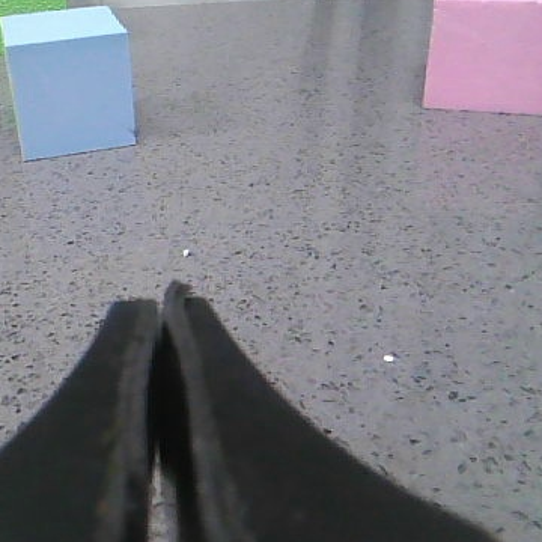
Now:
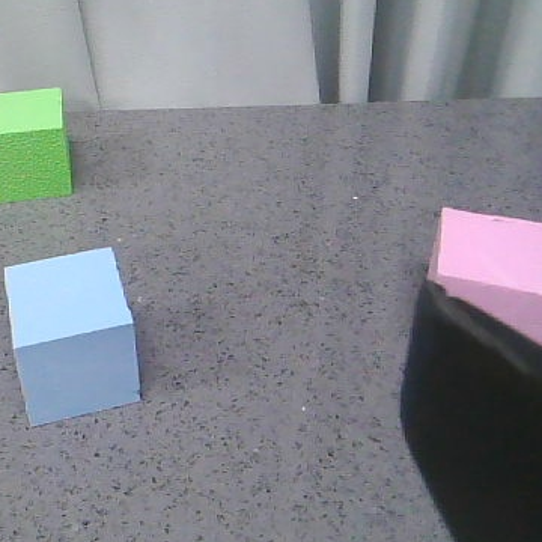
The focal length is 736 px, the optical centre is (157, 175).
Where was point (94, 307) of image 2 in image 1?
[88, 28]
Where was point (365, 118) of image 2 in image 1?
[362, 1]
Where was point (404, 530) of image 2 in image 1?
[411, 198]
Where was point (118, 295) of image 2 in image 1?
[112, 22]
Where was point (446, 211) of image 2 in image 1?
out of view
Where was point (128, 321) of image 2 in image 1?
[122, 31]
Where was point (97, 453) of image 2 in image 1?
[90, 172]
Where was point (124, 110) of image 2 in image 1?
[125, 9]
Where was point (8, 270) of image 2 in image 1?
[3, 18]
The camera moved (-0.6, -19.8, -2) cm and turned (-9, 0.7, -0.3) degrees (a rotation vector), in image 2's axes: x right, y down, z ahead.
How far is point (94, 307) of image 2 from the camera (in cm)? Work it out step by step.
In image 1: (88, 28)
Lens distortion: small
With the camera's turn undone = (88, 28) rotated by (9, -0.7, 0.3) degrees = (77, -98)
Shift in y = -98 - 307 = -405 px
Pixels from centre = -98 - 175 = -273 px
Depth = (focal length × move down - pixels from centre × move ahead) / shift = (736 × (-19.8) - (-273) × (-2)) / (-405) = (-14572.8 - 546) / (-405) = -15118.8 / (-405) = 37.3 cm
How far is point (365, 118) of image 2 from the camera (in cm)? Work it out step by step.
In image 1: (362, 1)
Lens distortion: small
With the camera's turn undone = (362, 1) rotated by (9, -0.7, 0.3) degrees = (364, -125)
Shift in y = -125 - 118 = -243 px
Pixels from centre = -125 - 175 = -300 px
Depth = (focal length × move down - pixels from centre × move ahead) / shift = (736 × (-19.8) - (-300) × (-2)) / (-243) = (-14572.8 - 600) / (-243) = -15172.8 / (-243) = 62.4 cm
